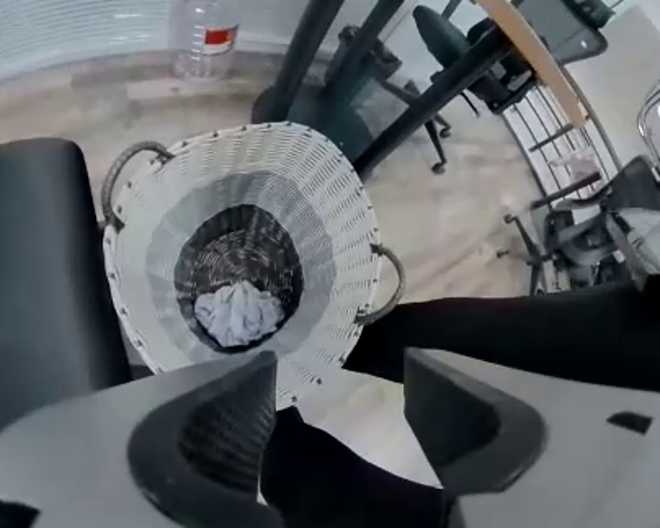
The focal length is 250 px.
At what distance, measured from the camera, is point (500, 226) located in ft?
4.889

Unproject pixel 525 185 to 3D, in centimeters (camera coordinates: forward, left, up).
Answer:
(195.6, -193.4, 72.4)

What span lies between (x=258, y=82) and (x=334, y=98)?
35.3 cm

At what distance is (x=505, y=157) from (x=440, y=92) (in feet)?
6.380

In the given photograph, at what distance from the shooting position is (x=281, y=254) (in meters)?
0.702

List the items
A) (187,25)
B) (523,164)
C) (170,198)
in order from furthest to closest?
(523,164) → (187,25) → (170,198)

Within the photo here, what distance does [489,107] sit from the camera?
87.1cm

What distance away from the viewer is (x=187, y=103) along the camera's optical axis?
70.6 cm

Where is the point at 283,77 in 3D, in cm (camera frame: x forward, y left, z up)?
(57.5, 13.8, 52.3)

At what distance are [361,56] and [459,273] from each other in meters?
1.110

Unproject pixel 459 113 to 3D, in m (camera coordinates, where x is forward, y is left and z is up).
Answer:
(1.608, -1.052, 1.190)

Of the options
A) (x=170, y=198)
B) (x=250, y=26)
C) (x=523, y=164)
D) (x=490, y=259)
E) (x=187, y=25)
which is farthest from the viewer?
(x=523, y=164)

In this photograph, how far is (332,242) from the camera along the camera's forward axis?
1.668 ft

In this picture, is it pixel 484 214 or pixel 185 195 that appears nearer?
pixel 185 195

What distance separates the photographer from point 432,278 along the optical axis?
1.078 meters

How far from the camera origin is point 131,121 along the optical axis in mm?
606

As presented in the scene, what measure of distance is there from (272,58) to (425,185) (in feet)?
3.295

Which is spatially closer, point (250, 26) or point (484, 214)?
point (250, 26)

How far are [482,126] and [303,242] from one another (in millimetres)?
2200

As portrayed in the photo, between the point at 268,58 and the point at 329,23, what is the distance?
68.0 centimetres

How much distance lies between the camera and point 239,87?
0.810 m

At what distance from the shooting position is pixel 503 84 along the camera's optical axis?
2.982 ft
